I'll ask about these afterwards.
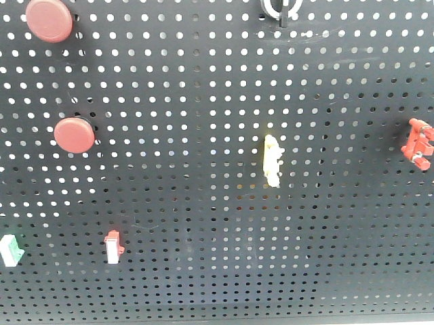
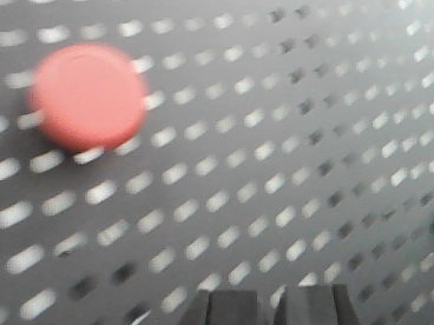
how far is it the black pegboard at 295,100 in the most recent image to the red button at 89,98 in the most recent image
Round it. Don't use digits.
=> four inches
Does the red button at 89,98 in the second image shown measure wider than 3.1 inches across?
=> no
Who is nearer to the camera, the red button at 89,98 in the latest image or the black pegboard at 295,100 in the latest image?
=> the red button
